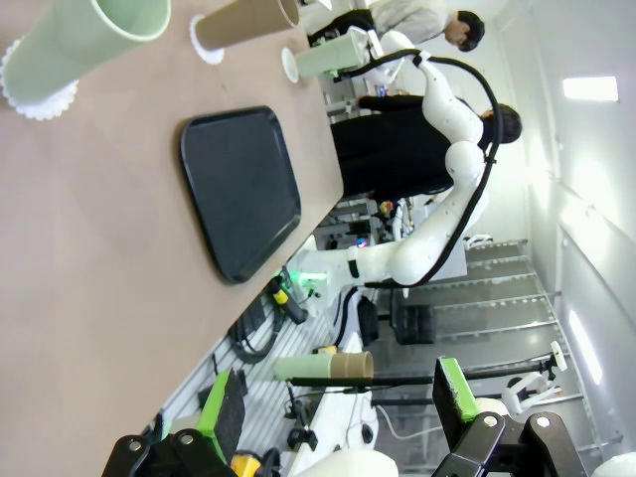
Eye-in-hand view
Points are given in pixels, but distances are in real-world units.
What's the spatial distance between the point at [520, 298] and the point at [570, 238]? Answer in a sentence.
The estimated distance from the point at [570, 238] to the point at [520, 298] is 107.4cm.

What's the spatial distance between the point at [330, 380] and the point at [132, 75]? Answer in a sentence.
The estimated distance from the point at [132, 75] to the point at [330, 380] is 71.2cm.

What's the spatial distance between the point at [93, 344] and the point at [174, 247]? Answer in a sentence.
The estimated distance from the point at [174, 247] to the point at [93, 344] is 17.1cm.

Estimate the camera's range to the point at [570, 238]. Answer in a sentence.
The range from the camera to the point at [570, 238] is 324.8cm.

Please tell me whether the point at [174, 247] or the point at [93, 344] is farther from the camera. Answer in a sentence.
Of the pair the point at [174, 247] and the point at [93, 344], the one farther out is the point at [174, 247].

